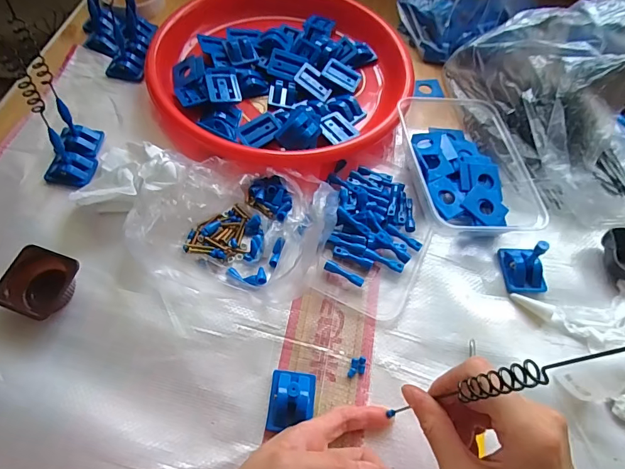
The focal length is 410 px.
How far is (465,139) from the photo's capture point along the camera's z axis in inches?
18.88

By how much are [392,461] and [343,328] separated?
0.339 ft

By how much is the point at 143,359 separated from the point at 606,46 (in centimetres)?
51.7

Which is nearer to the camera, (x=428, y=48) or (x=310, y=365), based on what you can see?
(x=310, y=365)

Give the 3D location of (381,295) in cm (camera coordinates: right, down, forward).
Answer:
(6.1, 5.5, 37.5)

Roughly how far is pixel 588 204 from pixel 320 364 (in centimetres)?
30.4

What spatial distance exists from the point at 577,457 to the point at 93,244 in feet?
1.428

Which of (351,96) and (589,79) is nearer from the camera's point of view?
(589,79)

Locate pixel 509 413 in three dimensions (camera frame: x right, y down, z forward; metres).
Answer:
(0.104, 0.095, 0.227)

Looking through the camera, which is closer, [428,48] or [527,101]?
[527,101]

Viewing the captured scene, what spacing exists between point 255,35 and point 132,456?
1.562ft

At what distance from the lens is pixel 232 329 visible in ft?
1.118

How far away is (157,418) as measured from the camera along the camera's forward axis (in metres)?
0.299

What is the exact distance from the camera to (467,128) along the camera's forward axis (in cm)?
49.2

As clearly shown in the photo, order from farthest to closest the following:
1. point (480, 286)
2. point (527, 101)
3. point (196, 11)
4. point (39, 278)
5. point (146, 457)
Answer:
point (196, 11)
point (527, 101)
point (480, 286)
point (39, 278)
point (146, 457)

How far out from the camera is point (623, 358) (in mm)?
303

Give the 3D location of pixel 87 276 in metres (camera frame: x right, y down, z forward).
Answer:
(-0.199, 0.037, 0.347)

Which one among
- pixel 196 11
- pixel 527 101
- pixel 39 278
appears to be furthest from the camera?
pixel 196 11

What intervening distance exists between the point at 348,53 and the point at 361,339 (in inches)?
13.87

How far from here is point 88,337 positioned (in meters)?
0.322

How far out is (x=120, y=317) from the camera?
332 millimetres

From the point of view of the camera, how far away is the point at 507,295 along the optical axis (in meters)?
0.390

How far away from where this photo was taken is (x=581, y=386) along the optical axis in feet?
1.113
